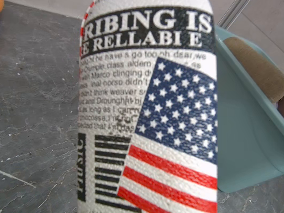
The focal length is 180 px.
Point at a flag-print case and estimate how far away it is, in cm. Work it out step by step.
Location: (148, 126)
Edges: (78, 131), (217, 131)
Size in the image = 217 - 78 = 139 px
True size ≈ 5.5 cm
Distance from the camera = focal length * true size / size in the image = 180 * 5.5 / 139 = 7.1 cm
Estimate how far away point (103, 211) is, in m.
0.068
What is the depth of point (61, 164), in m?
0.261
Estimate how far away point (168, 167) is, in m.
0.064
